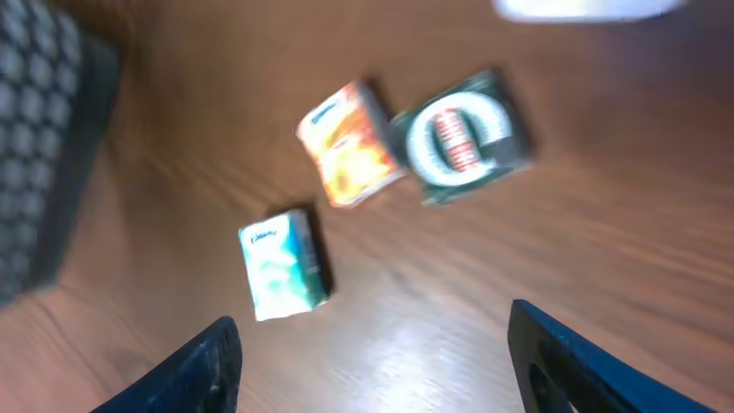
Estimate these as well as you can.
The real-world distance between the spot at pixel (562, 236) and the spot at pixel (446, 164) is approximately 82 mm.
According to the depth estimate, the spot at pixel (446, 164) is 230 mm from the camera.
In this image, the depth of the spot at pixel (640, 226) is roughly 206 mm.
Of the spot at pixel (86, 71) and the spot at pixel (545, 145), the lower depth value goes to the spot at pixel (545, 145).
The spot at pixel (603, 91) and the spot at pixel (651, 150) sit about 43 mm from each other.
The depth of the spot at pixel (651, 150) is 204 mm.
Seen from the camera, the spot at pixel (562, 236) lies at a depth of 223 mm.
